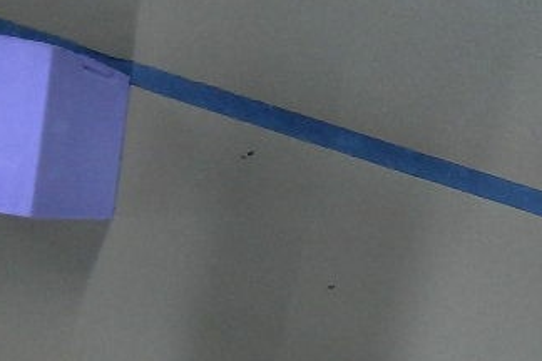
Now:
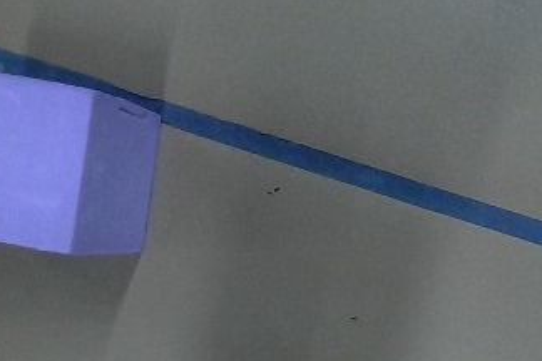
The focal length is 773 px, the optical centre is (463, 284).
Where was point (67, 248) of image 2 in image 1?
[28, 210]
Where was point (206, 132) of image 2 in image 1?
[177, 94]
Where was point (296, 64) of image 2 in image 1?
[270, 22]
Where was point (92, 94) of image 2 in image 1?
[52, 50]
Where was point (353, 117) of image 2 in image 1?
[329, 78]
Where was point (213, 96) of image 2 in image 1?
[183, 56]
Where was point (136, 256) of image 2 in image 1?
[106, 223]
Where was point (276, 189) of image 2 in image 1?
[250, 153]
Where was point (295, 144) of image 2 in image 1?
[269, 106]
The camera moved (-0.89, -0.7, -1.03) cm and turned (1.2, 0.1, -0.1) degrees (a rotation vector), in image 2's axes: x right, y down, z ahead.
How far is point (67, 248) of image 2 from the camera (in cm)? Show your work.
Match in image 1: (28, 210)
Lens distortion: small
Without the rotation = (28, 210) rotated by (-1.2, -0.1, 0.1) degrees = (27, 225)
Parallax in x = 27 - 67 = -40 px
Pixels from centre = 27 - 463 = -436 px
Depth = (focal length * move right - pixels from centre * move ahead) / parallax = (773 * (-0.89) - (-436) * (-1.03)) / (-40) = (-687.97 - 449.08) / (-40) = -1137.05 / (-40) = 28.4 cm
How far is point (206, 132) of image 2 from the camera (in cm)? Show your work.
Match in image 1: (177, 94)
Lens distortion: small
Without the rotation = (177, 94) rotated by (-1.2, -0.1, 0.1) degrees = (177, 110)
Parallax in x = 177 - 206 = -29 px
Pixels from centre = 177 - 463 = -286 px
Depth = (focal length * move right - pixels from centre * move ahead) / parallax = (773 * (-0.89) - (-286) * (-1.03)) / (-29) = (-687.97 - 294.58) / (-29) = -982.55 / (-29) = 33.9 cm
